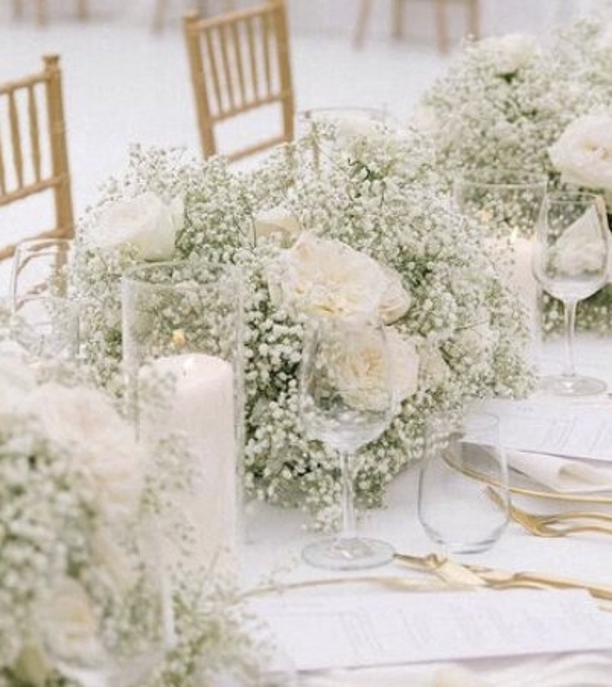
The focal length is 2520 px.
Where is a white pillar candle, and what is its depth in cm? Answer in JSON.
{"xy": [207, 447], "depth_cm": 197.7}
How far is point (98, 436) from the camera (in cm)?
169.8
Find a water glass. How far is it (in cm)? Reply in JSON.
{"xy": [457, 483], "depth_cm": 204.8}
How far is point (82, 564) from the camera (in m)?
1.655
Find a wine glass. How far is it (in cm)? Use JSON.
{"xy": [346, 421], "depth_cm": 204.5}
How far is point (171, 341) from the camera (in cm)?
201.0
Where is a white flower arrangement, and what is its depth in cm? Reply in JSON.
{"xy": [326, 276], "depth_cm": 213.5}
